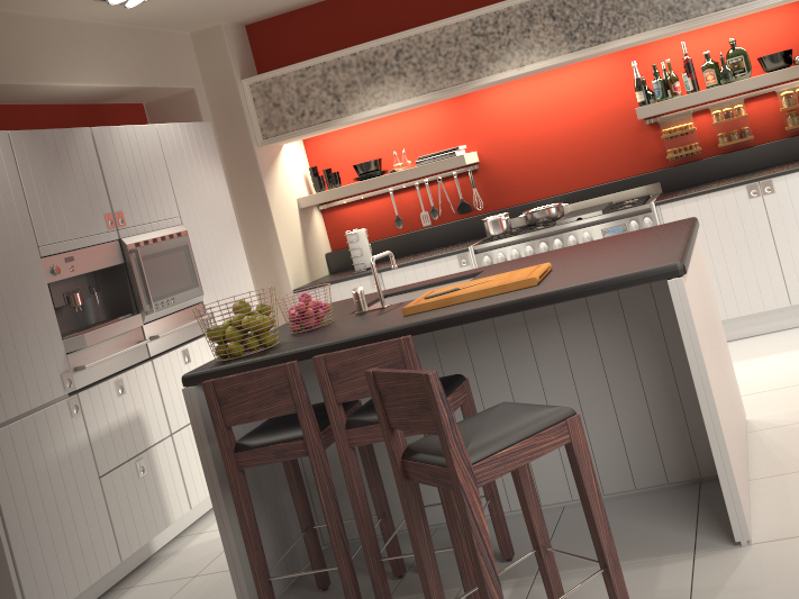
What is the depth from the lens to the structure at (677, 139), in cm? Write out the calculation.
Opposite edges: (673, 113), (685, 158)
Actual size across the line of sight: about 33.1 cm
Apparent size = sqrt((685 - 673)^2 + (158 - 113)^2) = 47 px
Focal length: about 1000 px
Depth = focal length * actual size / apparent size = 1000 * 33.1 / 47 = 704.3 cm
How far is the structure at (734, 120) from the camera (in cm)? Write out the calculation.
Opposite edges: (725, 100), (737, 144)
Actual size across the line of sight: about 32.6 cm
Apparent size = sqrt((737 - 725)^2 + (144 - 100)^2) = 46 px
Depth = focal length * actual size / apparent size = 1000 * 32.6 / 46 = 708.7 cm
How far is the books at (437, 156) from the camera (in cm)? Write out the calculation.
Opposite edges: (414, 162), (466, 149)
Actual size across the line of sight: about 39.9 cm
Apparent size = sqrt((466 - 414)^2 + (162 - 149)^2) = 54 px
Depth = focal length * actual size / apparent size = 1000 * 39.9 / 54 = 738.9 cm
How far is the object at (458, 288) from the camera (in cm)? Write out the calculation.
Opposite edges: (423, 297), (488, 278)
Actual size across the line of sight: about 27.9 cm
Apparent size = sqrt((488 - 423)^2 + (297 - 278)^2) = 68 px
Depth = focal length * actual size / apparent size = 1000 * 27.9 / 68 = 410.3 cm
